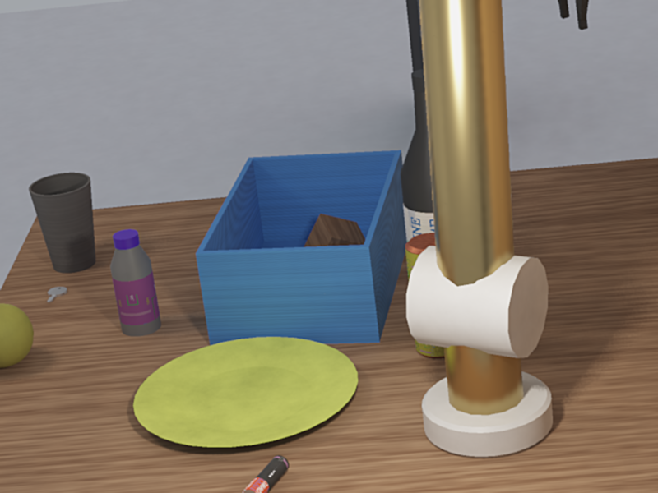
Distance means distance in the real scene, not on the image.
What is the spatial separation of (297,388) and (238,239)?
307 millimetres

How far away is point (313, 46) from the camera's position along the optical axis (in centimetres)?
569.4

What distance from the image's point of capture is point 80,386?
193.6 cm

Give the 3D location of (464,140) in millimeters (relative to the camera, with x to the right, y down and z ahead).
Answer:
(127, -99, 1597)

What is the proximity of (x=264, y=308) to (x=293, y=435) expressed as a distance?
22.2 centimetres

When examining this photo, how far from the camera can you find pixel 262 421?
180.6cm

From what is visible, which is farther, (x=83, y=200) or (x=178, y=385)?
(x=83, y=200)

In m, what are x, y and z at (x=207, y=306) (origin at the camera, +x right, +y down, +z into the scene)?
(-0.140, 0.070, 1.969)

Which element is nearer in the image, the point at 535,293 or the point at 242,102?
the point at 535,293

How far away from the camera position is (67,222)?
219.9cm

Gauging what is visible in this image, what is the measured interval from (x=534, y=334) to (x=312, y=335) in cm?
35.3

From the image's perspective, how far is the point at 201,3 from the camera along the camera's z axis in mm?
6351

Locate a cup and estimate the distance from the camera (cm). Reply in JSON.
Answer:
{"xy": [66, 219], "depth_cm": 219.6}

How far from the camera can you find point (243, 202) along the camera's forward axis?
2.149 metres

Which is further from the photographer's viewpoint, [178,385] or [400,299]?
[400,299]

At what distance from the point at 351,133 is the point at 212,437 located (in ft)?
10.338

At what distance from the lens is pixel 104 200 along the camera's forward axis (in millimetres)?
4605

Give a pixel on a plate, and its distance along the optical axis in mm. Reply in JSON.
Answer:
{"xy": [245, 392], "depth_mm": 1871}

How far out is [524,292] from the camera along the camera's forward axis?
1.656 metres
